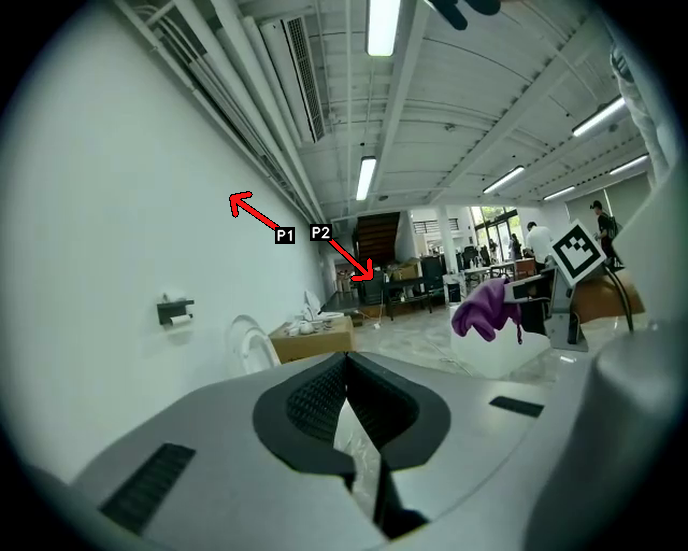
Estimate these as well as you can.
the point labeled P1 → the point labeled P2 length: 3.43 m.
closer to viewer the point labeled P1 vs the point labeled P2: The point labeled P1.
